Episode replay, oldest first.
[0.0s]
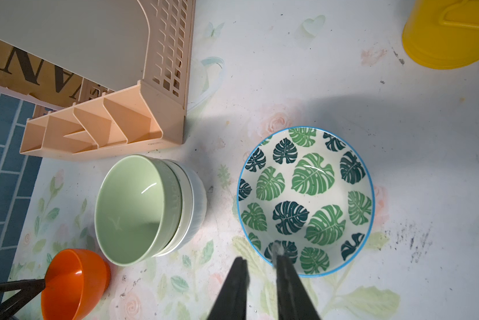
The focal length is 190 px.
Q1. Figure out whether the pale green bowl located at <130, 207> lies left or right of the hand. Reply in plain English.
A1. For alignment with the pale green bowl located at <130, 207>, the direction of travel is left.

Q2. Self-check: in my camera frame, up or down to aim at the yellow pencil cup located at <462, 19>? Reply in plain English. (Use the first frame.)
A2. Judging by the wrist camera, the tool tip reaches alignment with the yellow pencil cup located at <462, 19> by moving up.

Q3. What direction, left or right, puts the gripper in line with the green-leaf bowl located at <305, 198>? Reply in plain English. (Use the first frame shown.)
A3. Compared with the jaws, the green-leaf bowl located at <305, 198> is off to the right.

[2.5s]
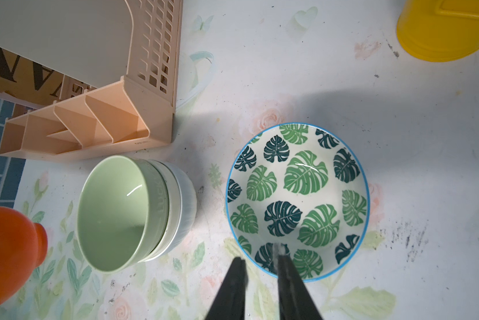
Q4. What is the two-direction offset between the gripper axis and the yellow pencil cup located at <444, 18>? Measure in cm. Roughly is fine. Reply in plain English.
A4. To point right at the yellow pencil cup located at <444, 18>, I need to shift 17 cm right and 11 cm up.

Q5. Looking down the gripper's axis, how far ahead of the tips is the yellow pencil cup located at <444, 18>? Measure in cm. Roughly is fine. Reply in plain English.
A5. The forward offset of the yellow pencil cup located at <444, 18> from the gripper's fingertips along the gripper's axis is 15 cm.

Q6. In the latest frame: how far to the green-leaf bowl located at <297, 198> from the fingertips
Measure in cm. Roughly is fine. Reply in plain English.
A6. The green-leaf bowl located at <297, 198> sits 13 cm from the gripper's fingertips.

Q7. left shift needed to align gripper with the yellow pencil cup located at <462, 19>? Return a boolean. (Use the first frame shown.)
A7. false

